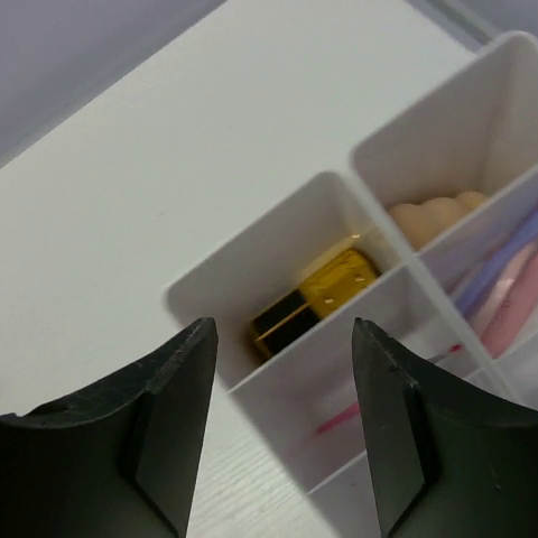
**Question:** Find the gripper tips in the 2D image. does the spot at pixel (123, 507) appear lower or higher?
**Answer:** In the 2D image, the spot at pixel (123, 507) appears lower than the gripper tips.

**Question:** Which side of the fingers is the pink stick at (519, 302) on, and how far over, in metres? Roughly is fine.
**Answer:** From here, 0.14 metres to the right.

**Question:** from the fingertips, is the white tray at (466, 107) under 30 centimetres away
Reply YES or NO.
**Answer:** YES

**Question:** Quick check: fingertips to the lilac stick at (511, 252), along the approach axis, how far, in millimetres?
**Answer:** 80 millimetres ahead.

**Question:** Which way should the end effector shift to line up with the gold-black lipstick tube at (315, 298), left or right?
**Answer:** Should be right.

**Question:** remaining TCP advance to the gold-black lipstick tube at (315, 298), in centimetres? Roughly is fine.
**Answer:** 6 centimetres forward.

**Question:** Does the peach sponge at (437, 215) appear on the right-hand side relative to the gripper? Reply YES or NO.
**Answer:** YES

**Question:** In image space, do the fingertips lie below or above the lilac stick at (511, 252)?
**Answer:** The fingertips appear below the lilac stick at (511, 252) in the photo.

